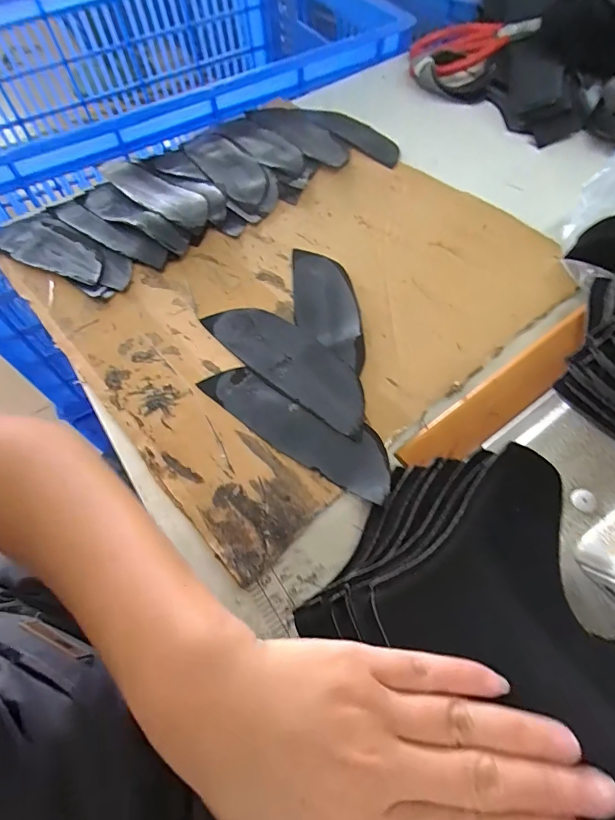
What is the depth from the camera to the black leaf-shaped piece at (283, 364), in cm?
32.2
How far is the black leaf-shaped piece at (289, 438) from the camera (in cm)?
29.5
